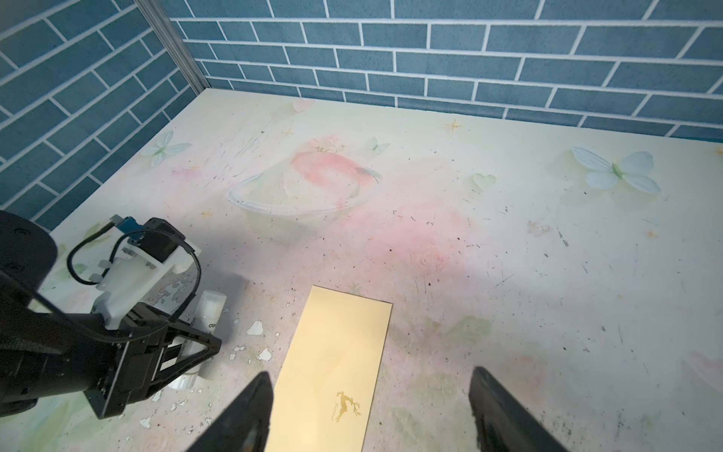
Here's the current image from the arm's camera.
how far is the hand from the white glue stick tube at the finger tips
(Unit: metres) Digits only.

0.295

